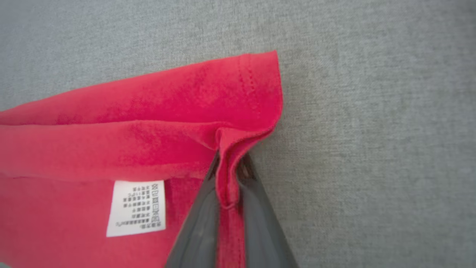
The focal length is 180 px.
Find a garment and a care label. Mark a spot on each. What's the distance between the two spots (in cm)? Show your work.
Garment: pixel (139, 128), depth ≈ 9.6 cm
Care label: pixel (138, 206), depth ≈ 9.0 cm
Gap in the image plane ≈ 3.9 cm
Depth gap = 9.6 − 9.0 = 0.6 cm
Straight-line distance = √(gap in the image plane² + depth gap²) = √(3.9² + 0.6²) = 3.9 cm
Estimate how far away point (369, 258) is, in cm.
7.5
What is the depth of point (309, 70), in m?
0.09
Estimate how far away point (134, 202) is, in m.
0.09
